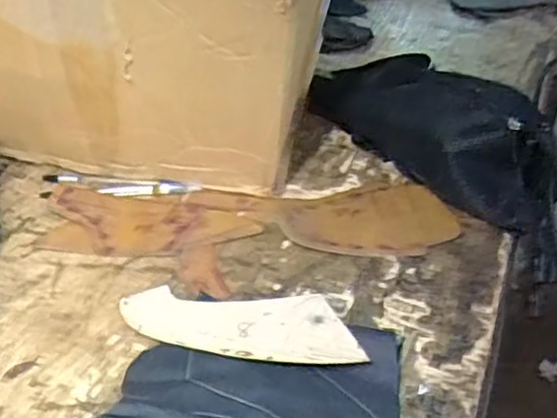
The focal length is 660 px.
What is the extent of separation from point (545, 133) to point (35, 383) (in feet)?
1.57

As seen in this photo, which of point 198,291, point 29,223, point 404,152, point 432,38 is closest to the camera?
point 198,291

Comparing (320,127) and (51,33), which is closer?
(51,33)

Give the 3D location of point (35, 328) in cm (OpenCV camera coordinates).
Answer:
(-18.5, 9.2, 50.0)

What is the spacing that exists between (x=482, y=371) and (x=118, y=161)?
0.38 meters

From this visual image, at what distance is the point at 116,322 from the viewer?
0.51 m

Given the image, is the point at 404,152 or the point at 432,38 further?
the point at 432,38

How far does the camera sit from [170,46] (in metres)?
0.54

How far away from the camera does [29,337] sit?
0.49m

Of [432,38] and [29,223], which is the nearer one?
[29,223]

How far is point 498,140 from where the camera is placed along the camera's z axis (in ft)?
1.99

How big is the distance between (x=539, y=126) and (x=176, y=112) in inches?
12.84

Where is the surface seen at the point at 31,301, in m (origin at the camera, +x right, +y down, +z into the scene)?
(-0.198, 0.074, 0.523)

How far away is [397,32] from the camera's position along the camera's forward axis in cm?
96.2

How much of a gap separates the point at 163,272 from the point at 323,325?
0.15 metres

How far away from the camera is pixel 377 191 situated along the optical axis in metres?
0.65

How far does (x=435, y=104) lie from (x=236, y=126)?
0.21 metres

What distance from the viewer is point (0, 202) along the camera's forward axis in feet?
2.04

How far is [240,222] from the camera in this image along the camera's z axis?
60.4 cm

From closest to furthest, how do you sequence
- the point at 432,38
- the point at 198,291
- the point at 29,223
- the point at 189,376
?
the point at 189,376 → the point at 198,291 → the point at 29,223 → the point at 432,38

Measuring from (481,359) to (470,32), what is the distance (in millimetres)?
608

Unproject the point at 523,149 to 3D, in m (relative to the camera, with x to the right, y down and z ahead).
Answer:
(0.225, -0.054, 0.610)

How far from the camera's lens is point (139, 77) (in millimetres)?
561
